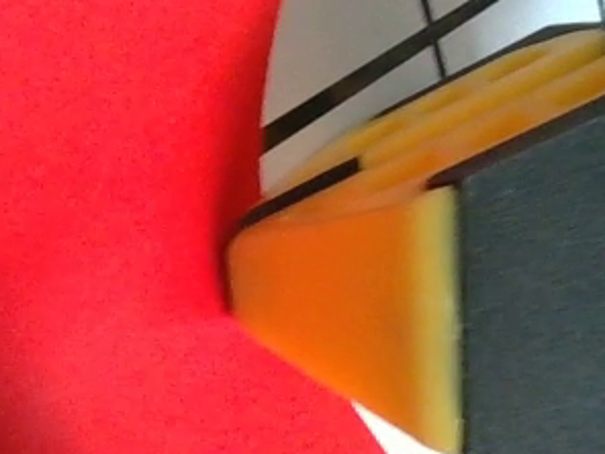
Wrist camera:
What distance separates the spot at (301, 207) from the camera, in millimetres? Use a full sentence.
The spot at (301, 207) appears at a camera distance of 118 millimetres.
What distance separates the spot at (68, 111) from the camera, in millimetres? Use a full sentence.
The spot at (68, 111) appears at a camera distance of 104 millimetres.
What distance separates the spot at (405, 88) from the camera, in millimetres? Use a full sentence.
The spot at (405, 88) appears at a camera distance of 169 millimetres.
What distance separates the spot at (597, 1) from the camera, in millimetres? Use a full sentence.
The spot at (597, 1) appears at a camera distance of 255 millimetres.
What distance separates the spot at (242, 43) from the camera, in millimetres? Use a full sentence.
The spot at (242, 43) appears at a camera distance of 130 millimetres.
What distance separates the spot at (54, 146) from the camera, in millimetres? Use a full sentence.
The spot at (54, 146) appears at a camera distance of 102 millimetres.
